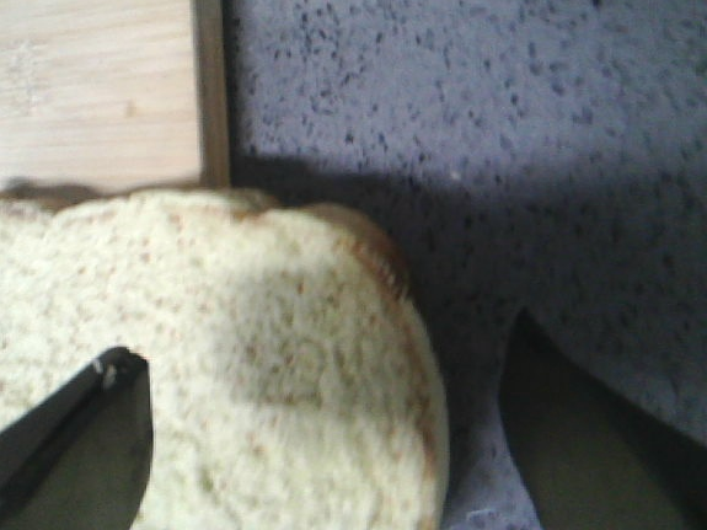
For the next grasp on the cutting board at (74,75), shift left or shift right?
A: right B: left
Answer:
B
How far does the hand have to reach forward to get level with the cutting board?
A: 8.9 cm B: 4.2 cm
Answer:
A
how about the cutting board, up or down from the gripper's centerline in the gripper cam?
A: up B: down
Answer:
A
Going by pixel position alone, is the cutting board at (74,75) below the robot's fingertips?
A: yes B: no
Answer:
B
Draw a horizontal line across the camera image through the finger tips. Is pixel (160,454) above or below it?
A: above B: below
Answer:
B
